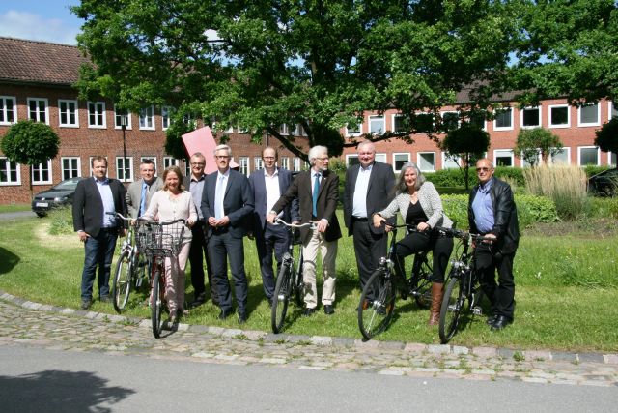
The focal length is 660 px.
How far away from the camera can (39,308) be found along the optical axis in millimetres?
8945

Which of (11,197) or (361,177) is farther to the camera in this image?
(11,197)

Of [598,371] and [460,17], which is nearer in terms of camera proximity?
[598,371]

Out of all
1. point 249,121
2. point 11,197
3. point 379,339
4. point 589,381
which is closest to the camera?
point 589,381

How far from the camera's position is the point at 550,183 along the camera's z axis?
1620 centimetres

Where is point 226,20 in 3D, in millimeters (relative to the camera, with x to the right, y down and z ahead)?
(-3026, -6795, 24062)

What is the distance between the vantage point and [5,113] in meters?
38.3

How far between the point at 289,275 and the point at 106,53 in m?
21.0

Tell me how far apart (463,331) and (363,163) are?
2.27 meters

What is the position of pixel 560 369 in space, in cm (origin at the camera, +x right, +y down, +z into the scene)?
(223, 145, 583)

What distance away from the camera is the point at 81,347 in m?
6.81

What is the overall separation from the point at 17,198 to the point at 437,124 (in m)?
25.4

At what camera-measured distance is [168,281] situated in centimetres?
782

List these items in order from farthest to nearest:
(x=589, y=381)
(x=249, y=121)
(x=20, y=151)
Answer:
(x=20, y=151) → (x=249, y=121) → (x=589, y=381)

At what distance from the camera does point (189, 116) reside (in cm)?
2544

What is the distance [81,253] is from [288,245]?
7160mm

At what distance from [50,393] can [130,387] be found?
61 cm

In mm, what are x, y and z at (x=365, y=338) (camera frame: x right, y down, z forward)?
(590, 1371, 6852)

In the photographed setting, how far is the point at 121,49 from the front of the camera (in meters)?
25.7

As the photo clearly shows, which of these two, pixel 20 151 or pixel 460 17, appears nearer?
pixel 460 17

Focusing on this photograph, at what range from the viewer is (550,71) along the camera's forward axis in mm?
26969

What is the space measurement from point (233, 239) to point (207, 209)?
0.49 metres

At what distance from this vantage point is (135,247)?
29.0 ft
